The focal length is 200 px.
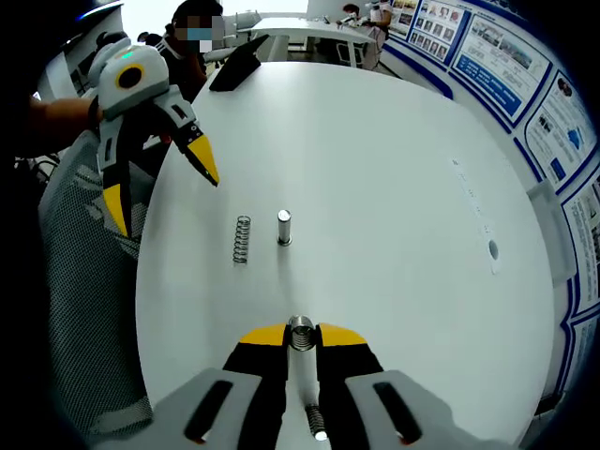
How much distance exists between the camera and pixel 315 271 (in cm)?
21.3

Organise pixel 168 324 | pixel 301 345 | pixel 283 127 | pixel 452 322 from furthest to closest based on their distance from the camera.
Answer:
pixel 283 127 > pixel 452 322 > pixel 168 324 > pixel 301 345

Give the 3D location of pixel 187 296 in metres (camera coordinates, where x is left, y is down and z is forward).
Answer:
(0.129, 0.073, 0.187)

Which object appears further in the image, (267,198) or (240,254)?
(267,198)

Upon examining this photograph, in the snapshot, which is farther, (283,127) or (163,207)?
(283,127)

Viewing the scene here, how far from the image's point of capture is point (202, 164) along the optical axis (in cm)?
14.6

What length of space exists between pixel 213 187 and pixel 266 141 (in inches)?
4.52

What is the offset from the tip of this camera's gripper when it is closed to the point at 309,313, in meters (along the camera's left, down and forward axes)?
(-0.003, 0.023, 0.068)

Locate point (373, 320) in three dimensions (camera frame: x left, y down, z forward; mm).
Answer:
(-78, 98, 195)

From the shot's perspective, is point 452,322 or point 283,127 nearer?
point 452,322

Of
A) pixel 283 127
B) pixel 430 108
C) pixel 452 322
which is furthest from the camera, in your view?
pixel 430 108

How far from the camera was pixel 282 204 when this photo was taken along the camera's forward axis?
244 millimetres

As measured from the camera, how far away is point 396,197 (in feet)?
0.875

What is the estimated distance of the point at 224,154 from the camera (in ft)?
0.900

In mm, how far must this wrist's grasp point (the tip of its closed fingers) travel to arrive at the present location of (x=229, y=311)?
104

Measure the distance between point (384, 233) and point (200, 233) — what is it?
0.231m

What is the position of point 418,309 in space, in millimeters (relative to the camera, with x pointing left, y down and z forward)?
(-143, 97, 202)

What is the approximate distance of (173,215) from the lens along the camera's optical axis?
0.739 ft

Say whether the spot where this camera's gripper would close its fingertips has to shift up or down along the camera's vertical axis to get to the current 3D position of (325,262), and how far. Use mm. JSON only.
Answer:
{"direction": "up", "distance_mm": 27}

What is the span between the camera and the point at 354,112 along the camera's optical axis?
1.162 ft

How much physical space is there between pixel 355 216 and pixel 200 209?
201mm

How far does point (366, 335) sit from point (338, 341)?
13.5 cm

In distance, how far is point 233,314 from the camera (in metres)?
0.186

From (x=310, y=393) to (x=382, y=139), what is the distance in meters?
0.407

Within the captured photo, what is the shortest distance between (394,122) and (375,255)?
12.76 inches

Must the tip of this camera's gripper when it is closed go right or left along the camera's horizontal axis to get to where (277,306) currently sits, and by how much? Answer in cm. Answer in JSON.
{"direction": "left", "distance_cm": 3.1}

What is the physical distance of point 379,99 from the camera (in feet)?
1.318
